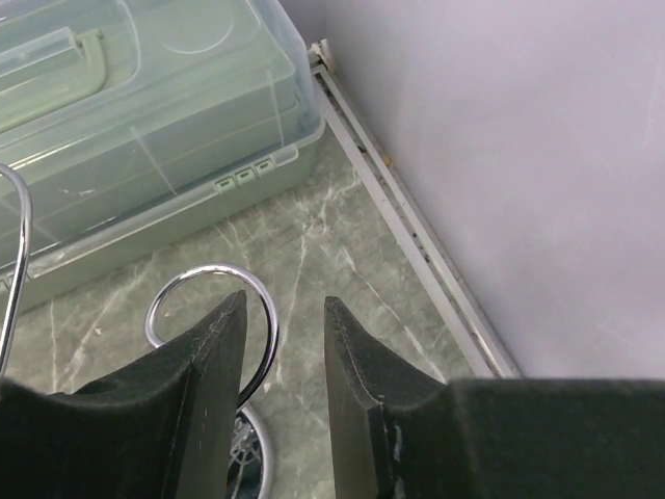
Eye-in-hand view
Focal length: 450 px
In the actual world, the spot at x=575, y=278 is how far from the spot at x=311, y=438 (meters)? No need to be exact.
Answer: 0.28
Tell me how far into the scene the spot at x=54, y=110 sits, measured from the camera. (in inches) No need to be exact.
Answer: 13
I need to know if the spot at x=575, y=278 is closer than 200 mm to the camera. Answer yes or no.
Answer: No
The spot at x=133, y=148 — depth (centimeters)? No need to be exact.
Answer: 34
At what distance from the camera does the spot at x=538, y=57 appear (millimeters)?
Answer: 289
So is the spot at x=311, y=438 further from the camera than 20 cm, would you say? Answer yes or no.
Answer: Yes
